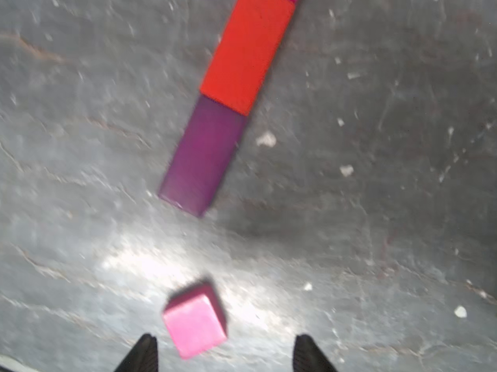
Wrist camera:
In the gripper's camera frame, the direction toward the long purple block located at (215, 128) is up.
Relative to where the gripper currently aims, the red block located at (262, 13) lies 1.5 cm right and 10.6 cm up.
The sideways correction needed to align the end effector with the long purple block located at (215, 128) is 1.0 cm left.
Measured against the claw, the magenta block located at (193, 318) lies left.
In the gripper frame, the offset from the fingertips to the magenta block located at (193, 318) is 2.3 cm left, 4.3 cm down and 4.8 cm forward.
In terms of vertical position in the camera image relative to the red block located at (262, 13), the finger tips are further down.
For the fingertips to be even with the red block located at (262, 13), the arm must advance 10.6 cm.
